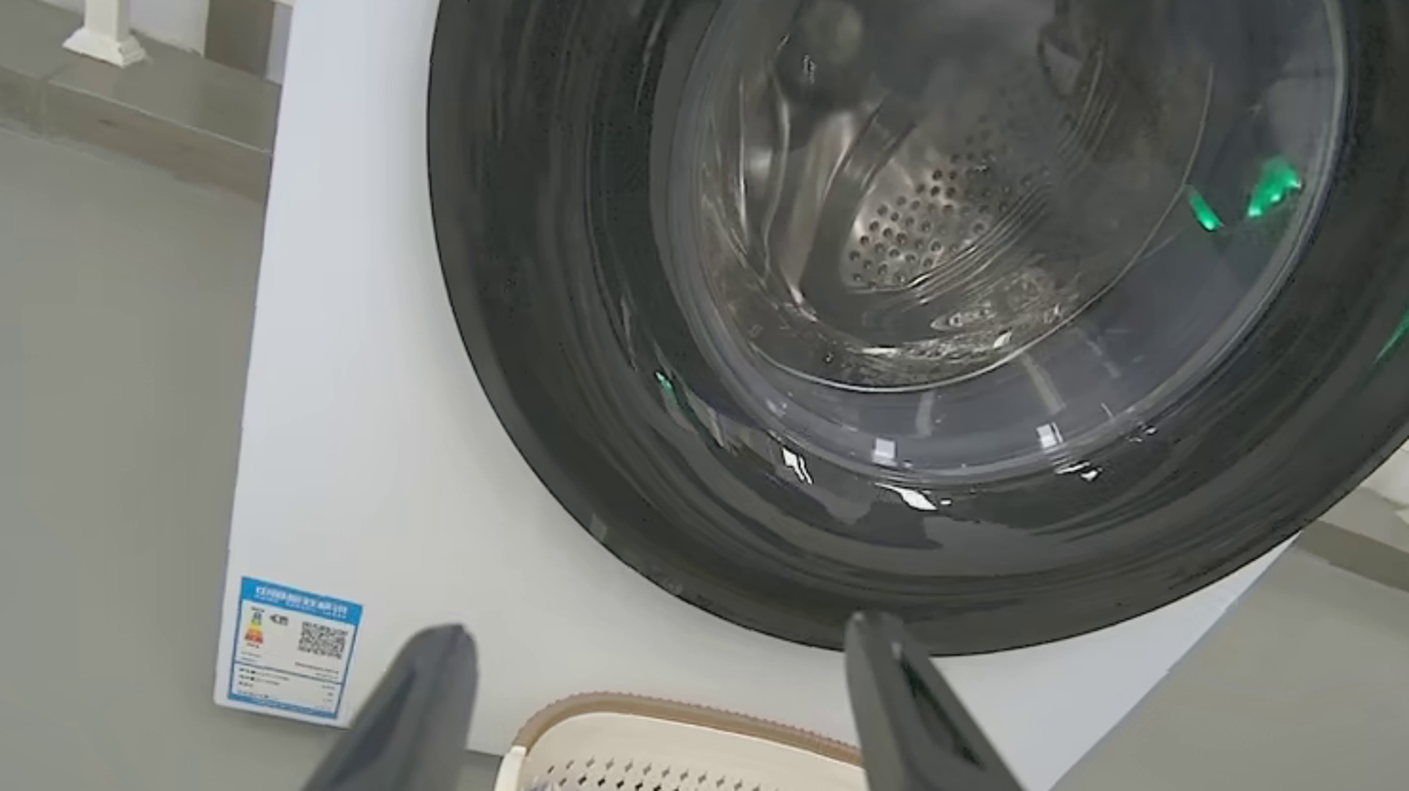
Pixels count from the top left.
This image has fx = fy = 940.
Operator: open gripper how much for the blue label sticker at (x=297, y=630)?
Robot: approximately 66 mm
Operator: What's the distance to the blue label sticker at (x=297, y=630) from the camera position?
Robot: approximately 537 mm
